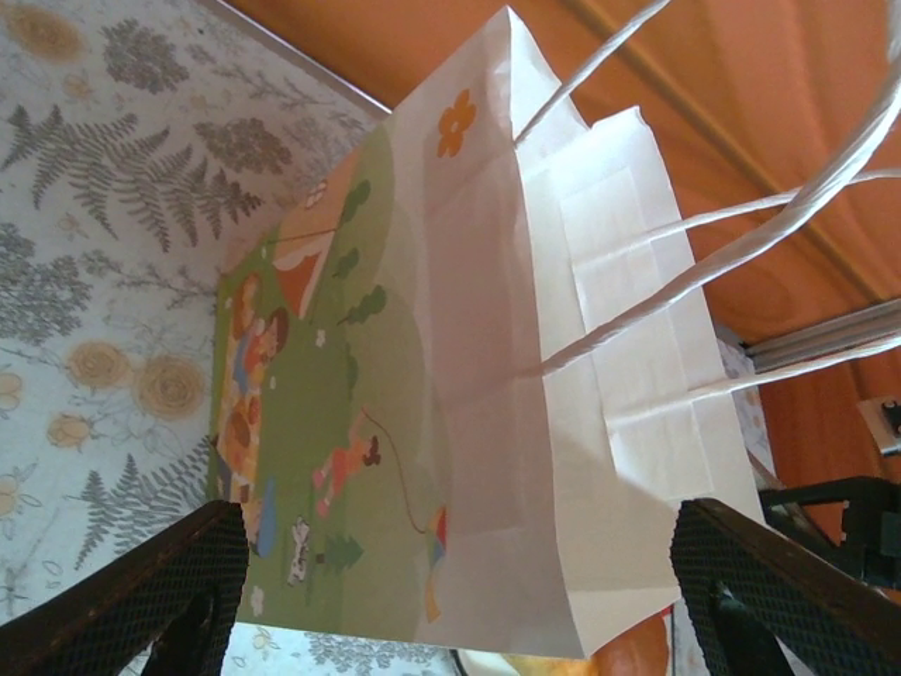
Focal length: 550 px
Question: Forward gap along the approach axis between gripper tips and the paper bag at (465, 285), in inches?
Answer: 3.4

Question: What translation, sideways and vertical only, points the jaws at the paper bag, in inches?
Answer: 0.1 to the right and 0.5 up

